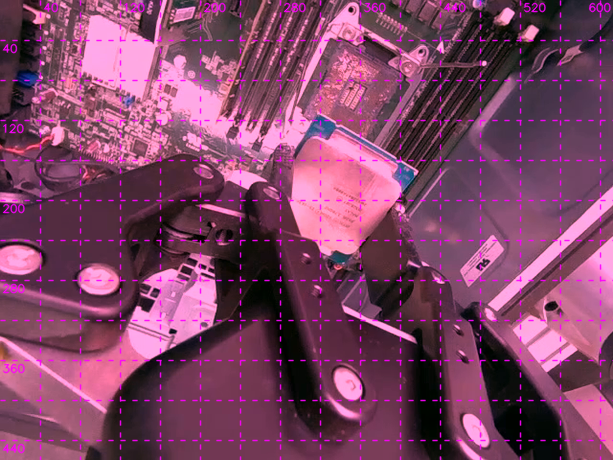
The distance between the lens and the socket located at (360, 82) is 27 cm.
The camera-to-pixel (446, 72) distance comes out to 26 cm.
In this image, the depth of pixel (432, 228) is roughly 28 cm.
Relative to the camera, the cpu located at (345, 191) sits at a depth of 14 cm.
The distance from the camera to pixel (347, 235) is 15 cm.
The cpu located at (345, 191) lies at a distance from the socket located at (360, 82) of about 16 cm.
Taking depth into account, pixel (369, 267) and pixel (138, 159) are 24 cm apart.
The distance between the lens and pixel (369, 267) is 15 cm.
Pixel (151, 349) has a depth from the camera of 31 cm.
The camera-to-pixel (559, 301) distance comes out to 35 cm.
